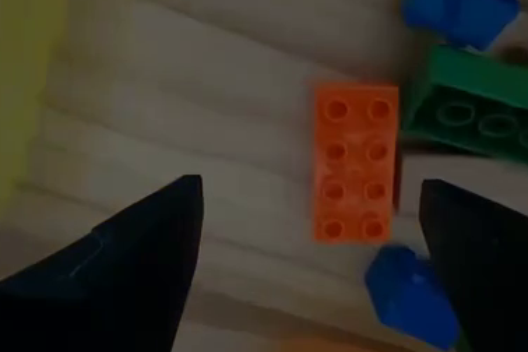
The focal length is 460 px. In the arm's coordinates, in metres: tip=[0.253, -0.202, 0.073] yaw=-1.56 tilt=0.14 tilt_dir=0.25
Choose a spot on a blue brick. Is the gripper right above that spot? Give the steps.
Blue brick: at (460, 0)
Spot straight below the gripper: (308, 125)
Error right in the image ≈ 0.051 m
Error up in the image ≈ 0.046 m
Image right, in the arm's axes = (cos(yaw), sin(yaw)) = (cos(-1.56), sin(-1.56)) = (0.011, -1.000)
Image up, in the arm's axes = (-sin(yaw), cos(yaw)) = (1.000, 0.011)
Move = error right * image right + error up * image up = 0.051 * (0.011, -1.000) + 0.046 * (1.000, 0.011) = (0.047, -0.050) m
New position = tip + move = (0.253, -0.202) + (0.047, -0.050) = (0.300, -0.252) m
Length of the move = sqrt(0.047^2 + (-0.050)^2) = 0.069 m
Lined up (within 0.02 m)? 0.069 >= 0.02, so no
